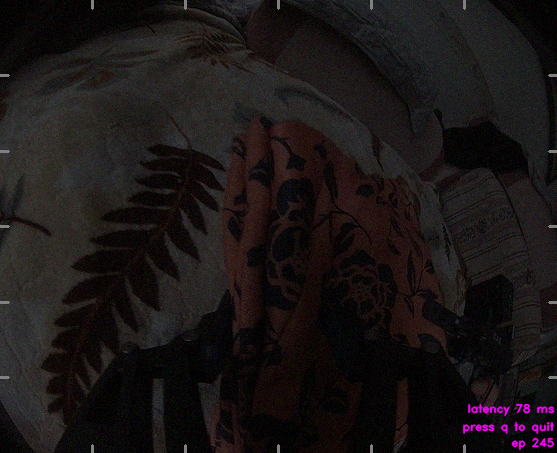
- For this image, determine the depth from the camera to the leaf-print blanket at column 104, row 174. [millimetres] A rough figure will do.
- The estimated depth of the leaf-print blanket at column 104, row 174 from the camera is 88 millimeters.
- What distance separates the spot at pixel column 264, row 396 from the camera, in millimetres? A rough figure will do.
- From the lens, the spot at pixel column 264, row 396 is about 73 millimeters away.
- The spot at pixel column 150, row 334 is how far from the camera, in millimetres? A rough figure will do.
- The distance between the lens and the spot at pixel column 150, row 334 is 86 millimeters.
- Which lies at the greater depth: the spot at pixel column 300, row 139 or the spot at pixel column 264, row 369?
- Depth comparison of the spot at pixel column 300, row 139 and the spot at pixel column 264, row 369: the farther is the spot at pixel column 300, row 139.
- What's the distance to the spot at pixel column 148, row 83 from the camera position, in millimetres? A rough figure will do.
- The distance from the camera to the spot at pixel column 148, row 83 is 129 millimeters.
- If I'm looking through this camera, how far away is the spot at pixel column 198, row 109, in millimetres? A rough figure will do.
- The distance from the camera to the spot at pixel column 198, row 109 is 163 millimeters.
